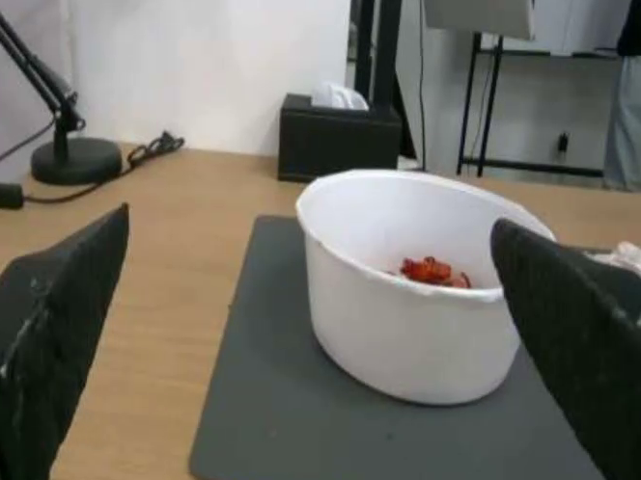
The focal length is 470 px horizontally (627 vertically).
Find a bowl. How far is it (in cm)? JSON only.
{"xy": [407, 291], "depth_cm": 33.6}
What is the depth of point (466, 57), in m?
2.81
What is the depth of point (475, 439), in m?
0.36
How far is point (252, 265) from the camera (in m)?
0.56
